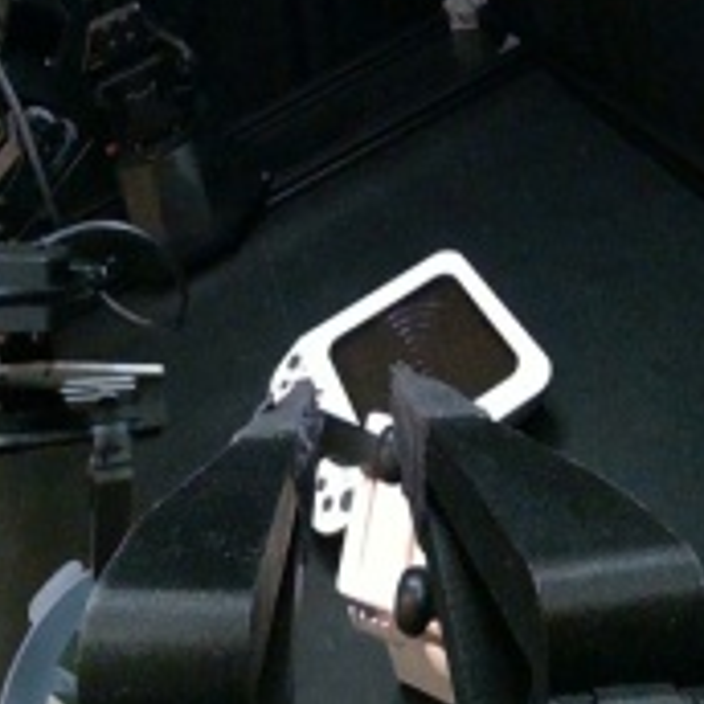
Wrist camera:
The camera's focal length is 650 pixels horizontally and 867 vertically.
Q: closest to cam between the spot at column 30, row 472 and the spot at column 358, row 51?
1) the spot at column 358, row 51
2) the spot at column 30, row 472
A: 2
Q: quick q: the spot at column 325, row 599 farther from cam than the spot at column 497, row 161?
1) Yes
2) No
A: 2
Q: Depth comparison between the spot at column 530, row 210 and the spot at column 550, row 83: which is farther?
1) the spot at column 530, row 210
2) the spot at column 550, row 83
A: 2
Q: From this vantage point, how far off is the spot at column 280, row 485?
1) 19.3 centimeters
2) 9.6 centimeters
3) 77.8 centimeters
4) 38.7 centimeters
A: 2
Q: Not the pixel distance, the real one: how far is the spot at column 280, row 485 from the spot at column 497, row 161?
1) 60.0 centimeters
2) 27.9 centimeters
A: 1
